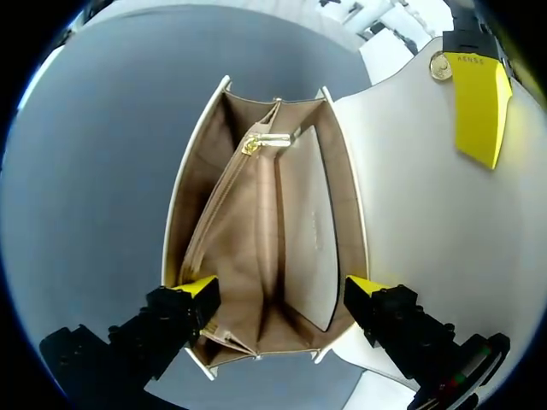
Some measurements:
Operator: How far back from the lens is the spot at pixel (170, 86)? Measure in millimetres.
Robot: Around 160 mm.
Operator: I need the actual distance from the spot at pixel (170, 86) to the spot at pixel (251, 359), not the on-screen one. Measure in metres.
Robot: Around 0.374 m.
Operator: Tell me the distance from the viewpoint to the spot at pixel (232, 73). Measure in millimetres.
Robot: Around 198 mm.
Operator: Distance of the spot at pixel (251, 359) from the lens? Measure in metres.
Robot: Around 0.178 m.
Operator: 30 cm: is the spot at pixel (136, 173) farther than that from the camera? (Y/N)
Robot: N.
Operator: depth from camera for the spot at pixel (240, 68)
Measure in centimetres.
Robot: Around 20.3 cm.
